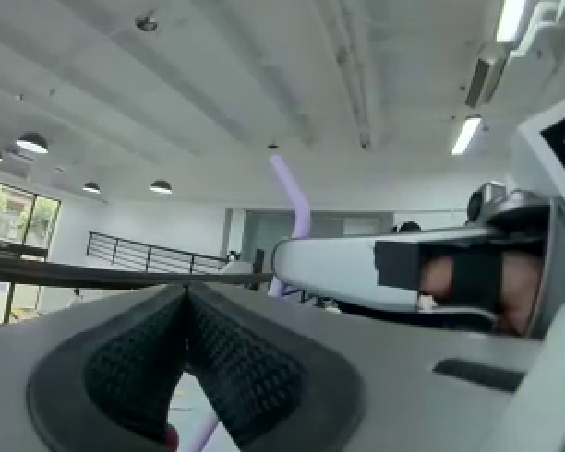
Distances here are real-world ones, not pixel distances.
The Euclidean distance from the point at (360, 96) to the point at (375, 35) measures 109 centimeters.
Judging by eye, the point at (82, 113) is 417 centimeters from the camera.
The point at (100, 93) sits 359 centimeters from the camera.
